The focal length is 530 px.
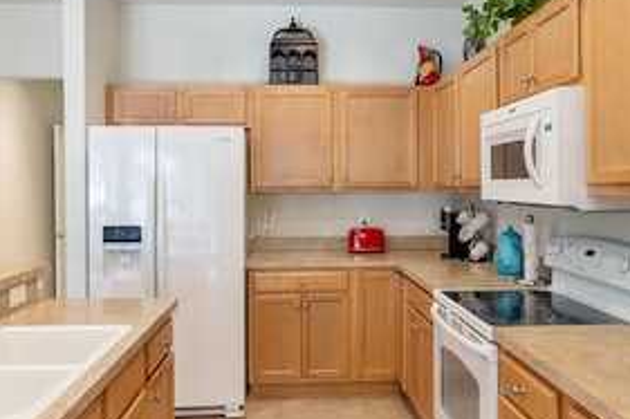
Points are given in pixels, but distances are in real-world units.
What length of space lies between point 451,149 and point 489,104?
62 centimetres

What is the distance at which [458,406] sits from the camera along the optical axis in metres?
2.14

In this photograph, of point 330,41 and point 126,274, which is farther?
point 330,41

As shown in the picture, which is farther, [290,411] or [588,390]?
[290,411]

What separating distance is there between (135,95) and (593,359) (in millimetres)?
3141

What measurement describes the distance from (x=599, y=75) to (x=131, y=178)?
248 centimetres

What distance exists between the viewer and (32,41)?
12.6 feet

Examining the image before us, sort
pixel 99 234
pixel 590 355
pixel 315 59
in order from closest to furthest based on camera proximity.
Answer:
pixel 590 355 → pixel 99 234 → pixel 315 59

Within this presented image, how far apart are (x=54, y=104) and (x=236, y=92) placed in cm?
286

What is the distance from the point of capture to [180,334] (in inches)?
124

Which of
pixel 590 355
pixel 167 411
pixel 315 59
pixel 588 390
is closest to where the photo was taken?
pixel 588 390

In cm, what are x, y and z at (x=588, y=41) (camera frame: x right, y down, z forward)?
(90, -56, 171)

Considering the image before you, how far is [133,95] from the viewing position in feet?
11.7

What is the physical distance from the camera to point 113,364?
1.47m

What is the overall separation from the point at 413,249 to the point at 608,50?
249 centimetres

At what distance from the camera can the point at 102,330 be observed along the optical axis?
1.80m

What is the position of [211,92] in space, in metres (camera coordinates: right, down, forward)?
(-0.71, -0.80, 3.58)

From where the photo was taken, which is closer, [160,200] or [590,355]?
[590,355]

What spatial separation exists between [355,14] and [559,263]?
96.6 inches

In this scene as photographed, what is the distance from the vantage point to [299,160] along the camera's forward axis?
3655 millimetres

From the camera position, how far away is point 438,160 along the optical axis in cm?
347

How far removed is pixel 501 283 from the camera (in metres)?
2.61

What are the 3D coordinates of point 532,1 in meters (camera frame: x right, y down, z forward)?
(0.89, -0.86, 2.12)
